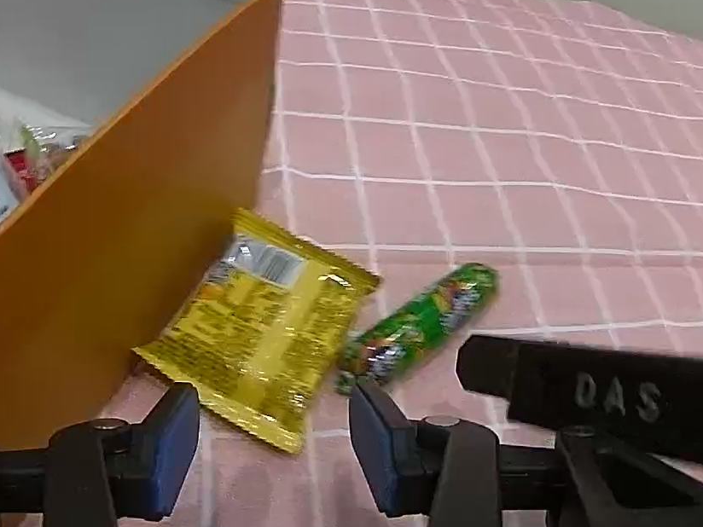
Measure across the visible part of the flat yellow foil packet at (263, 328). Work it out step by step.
Physical span ~ 5.7 cm
Opposite edges: (195, 294), (332, 364)
Span in the image = sqrt((332 - 195)**2 + (364 - 294)**2) = 154 px
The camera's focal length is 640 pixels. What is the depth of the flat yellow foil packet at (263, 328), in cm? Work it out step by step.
Distance = focal length * physical span / span in the image = 640 * 5.7 / 154 = 23.7 cm
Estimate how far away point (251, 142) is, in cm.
24.8
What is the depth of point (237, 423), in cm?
21.5
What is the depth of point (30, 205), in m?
0.132
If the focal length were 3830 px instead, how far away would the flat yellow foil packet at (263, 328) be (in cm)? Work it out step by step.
Distance = focal length * physical span / span in the image = 3830 * 5.7 / 154 = 141.8 cm
